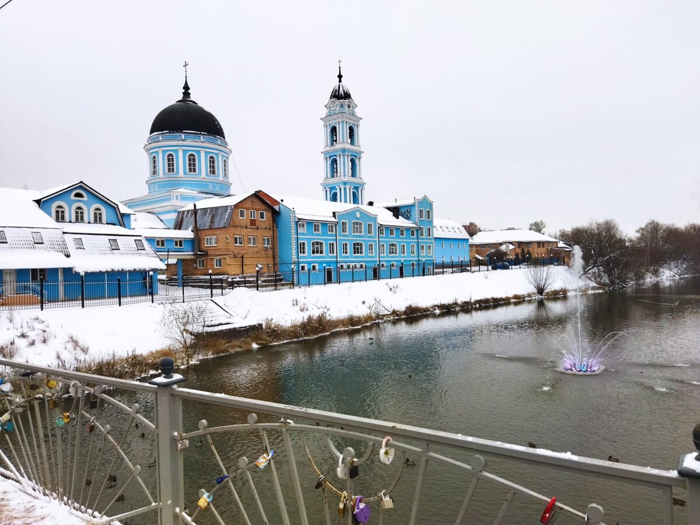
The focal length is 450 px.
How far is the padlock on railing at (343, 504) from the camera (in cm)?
280.8
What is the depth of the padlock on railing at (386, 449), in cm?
247.5
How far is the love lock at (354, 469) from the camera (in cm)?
266.6
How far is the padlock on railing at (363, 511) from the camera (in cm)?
260.2
